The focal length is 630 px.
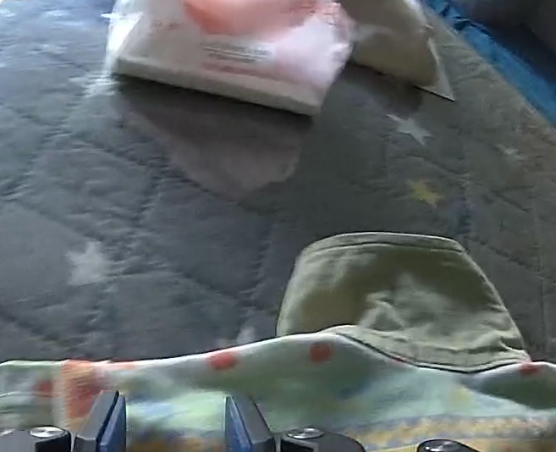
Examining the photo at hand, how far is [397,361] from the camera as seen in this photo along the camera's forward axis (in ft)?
0.776

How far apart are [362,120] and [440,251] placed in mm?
123

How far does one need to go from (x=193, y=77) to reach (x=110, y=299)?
0.463ft

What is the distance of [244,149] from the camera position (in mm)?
323

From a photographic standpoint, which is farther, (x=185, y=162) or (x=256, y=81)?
(x=256, y=81)

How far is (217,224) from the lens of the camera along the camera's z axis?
280 mm

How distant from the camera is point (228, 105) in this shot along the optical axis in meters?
0.343

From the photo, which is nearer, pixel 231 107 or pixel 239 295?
pixel 239 295

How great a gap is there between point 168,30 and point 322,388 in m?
0.202

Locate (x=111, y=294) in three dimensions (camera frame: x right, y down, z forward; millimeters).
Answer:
(-64, 26, 236)

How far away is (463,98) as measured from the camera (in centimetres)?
45.5

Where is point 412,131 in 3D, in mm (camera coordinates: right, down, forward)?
(87, -60, 394)

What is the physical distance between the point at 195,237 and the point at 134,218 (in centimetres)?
2.8

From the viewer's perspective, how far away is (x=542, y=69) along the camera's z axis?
1.395 meters

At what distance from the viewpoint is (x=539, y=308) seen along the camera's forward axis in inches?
12.86

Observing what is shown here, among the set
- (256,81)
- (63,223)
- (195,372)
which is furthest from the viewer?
(256,81)

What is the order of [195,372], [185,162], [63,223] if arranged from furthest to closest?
1. [185,162]
2. [63,223]
3. [195,372]

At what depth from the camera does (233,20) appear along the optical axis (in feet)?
1.037

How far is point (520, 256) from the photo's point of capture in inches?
13.78

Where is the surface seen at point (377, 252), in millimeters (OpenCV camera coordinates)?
(43, 11, 271)

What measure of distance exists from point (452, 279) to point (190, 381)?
140mm

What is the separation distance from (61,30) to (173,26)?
0.075m

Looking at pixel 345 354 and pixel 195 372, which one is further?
pixel 345 354
